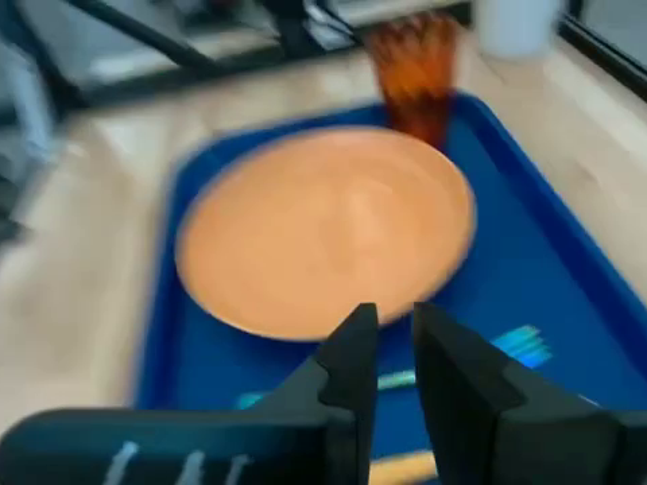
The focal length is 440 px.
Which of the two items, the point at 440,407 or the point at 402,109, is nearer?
the point at 440,407

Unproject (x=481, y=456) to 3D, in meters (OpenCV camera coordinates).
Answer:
(0.023, 0.031, 0.062)

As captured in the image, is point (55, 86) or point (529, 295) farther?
point (55, 86)

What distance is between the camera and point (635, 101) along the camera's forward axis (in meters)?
0.446

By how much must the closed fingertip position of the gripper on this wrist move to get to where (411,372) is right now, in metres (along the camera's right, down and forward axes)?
(0.042, 0.069, 0.183)

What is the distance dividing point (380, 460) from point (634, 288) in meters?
0.202

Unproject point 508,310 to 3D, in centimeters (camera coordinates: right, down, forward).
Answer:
(13.6, 5.0, 31.0)

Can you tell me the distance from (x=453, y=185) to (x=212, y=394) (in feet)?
0.824

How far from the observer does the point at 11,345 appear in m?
0.381

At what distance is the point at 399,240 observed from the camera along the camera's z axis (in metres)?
0.368

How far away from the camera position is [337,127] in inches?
19.77

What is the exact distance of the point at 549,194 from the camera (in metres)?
0.348

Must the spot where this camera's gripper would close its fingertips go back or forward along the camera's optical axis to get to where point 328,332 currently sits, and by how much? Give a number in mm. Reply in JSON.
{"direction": "forward", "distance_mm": 202}

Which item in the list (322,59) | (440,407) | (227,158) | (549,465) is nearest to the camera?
(549,465)

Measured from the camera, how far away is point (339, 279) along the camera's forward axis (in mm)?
353

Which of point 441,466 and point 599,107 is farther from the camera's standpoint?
point 599,107

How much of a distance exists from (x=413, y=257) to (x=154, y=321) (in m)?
0.208

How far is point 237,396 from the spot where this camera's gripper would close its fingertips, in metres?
0.232

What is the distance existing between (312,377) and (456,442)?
0.028m

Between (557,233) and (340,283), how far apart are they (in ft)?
0.582

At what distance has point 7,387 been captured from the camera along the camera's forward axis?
35.2cm

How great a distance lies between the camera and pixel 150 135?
0.583 meters

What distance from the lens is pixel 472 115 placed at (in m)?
0.462

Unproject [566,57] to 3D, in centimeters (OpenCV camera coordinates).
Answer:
(30.8, -23.5, 53.0)

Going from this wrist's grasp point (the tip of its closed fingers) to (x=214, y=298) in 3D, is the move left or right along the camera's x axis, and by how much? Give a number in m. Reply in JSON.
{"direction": "left", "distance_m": 0.097}

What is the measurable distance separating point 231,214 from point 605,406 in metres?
0.317

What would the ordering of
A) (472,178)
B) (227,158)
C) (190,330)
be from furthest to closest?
(227,158) > (472,178) > (190,330)
